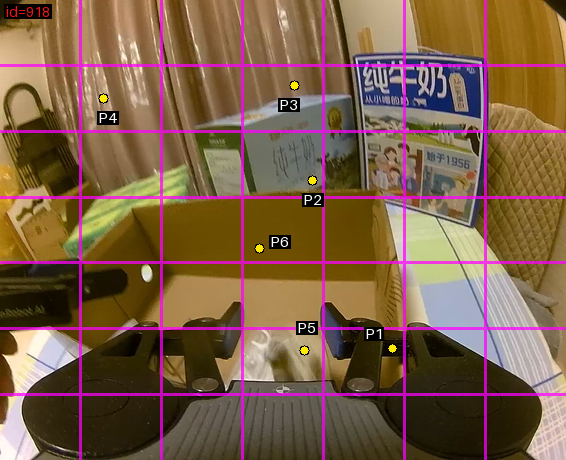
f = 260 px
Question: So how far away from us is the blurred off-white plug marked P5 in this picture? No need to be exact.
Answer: Maybe 257 millimetres.

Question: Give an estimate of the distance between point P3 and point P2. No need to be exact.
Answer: 899 millimetres or so.

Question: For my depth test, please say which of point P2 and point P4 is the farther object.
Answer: point P4

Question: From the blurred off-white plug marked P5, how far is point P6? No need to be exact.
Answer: Approximately 136 millimetres.

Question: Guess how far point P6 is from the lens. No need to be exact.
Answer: Point P6 sits about 328 millimetres away.

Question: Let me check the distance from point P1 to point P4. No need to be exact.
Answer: About 1761 millimetres.

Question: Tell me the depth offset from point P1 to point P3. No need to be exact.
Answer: Around 980 millimetres deeper.

